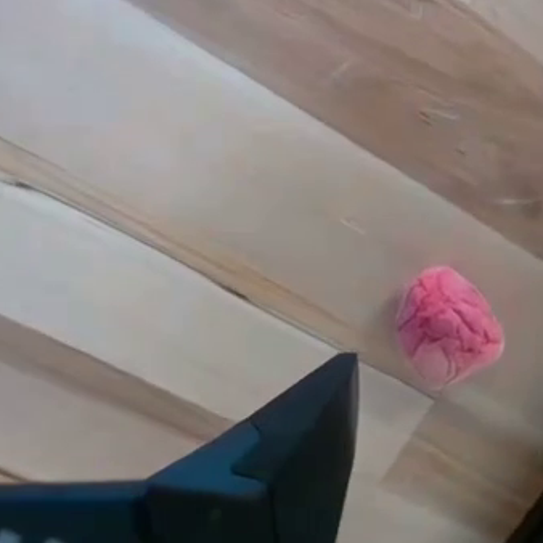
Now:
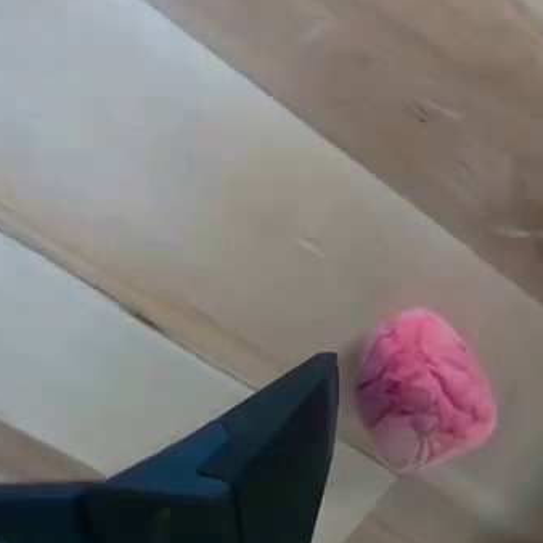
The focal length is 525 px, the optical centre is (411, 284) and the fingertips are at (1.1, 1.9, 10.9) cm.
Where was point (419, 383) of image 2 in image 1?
[444, 316]
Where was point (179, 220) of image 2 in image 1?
[251, 214]
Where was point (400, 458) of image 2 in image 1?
[435, 375]
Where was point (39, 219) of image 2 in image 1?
[151, 223]
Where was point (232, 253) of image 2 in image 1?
[292, 235]
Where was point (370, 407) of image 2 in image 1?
[409, 340]
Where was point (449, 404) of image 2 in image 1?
[467, 330]
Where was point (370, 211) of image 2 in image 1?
[393, 195]
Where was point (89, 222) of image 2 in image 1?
[187, 222]
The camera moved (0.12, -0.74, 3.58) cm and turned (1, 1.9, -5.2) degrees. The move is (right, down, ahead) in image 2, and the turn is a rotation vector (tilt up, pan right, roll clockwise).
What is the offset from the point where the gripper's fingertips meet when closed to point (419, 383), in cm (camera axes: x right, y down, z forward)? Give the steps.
Same point in image 1: (444, 316)
Lens distortion: small
With the camera's turn undone = (444, 316) rotated by (-1, -1.9, 5.2) degrees = (423, 327)
Parallax in y = 327 - 383 = -56 px
Pixels from centre = 327 - 284 = 43 px
Depth = (focal length · move down - pixels from centre · move ahead) / parallax = (525 · (-0.74) - 43 · 3.58) / (-56) = (-388.5 - 153.94) / (-56) = -542.44 / (-56) = 9.7 cm
Right of the camera = (x - centre x) · depth / focal length = (419 - 411) · 9.7 / 525 = 0.1 cm
Down from the camera = (y - centre y) · depth / focal length = (383 - 284) · 9.7 / 525 = 1.8 cm
Offset = (right, down, depth) - fingertips = (0.1, 1.8, 9.7) - (1.1, 1.9, 10.9) = (-1.0, -0.1, -1.2) cm
If I closed now, would that point be between the fingertips? yes
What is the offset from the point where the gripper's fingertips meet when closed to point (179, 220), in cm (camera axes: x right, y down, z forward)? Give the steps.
Same point in image 1: (251, 214)
Lens distortion: small
With the camera's turn undone = (251, 214) rotated by (-1, -1.9, 5.2) degrees = (239, 207)
Parallax in x = 239 - 179 = 60 px
Pixels from centre = 239 - 411 = -172 px
Depth = (focal length · move right - pixels from centre · move ahead) / parallax = (525 · 0.12 - (-172) · 3.58) / 60 = (63 - (-615.76)) / 60 = 678.76 / 60 = 11.3 cm
Right of the camera = (x - centre x) · depth / focal length = (179 - 411) · 11.3 / 525 = -5.0 cm
Down from the camera = (y - centre y) · depth / focal length = (220 - 284) · 11.3 / 525 = -1.4 cm
Offset = (right, down, depth) - fingertips = (-5.0, -1.4, 11.3) - (1.1, 1.9, 10.9) = (-6.1, -3.3, 0.4) cm
If I closed now, would that point be between the fingertips? no
